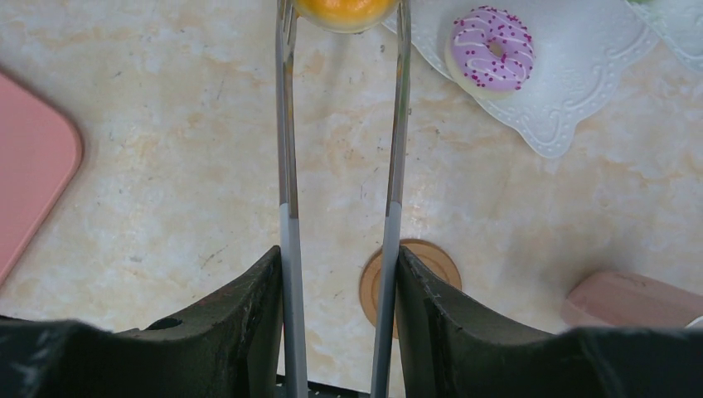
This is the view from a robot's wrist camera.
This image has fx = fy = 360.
**Depth to the purple-iced toy donut at column 492, row 51, please. Answer in centimeters.**
25.9cm.

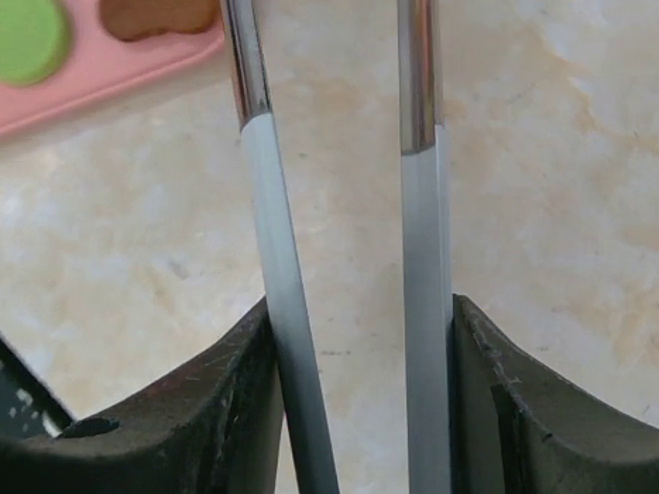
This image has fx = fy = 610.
**Depth to the green disc at column 14, row 30, please. Answer in centimeters.**
26.8cm.

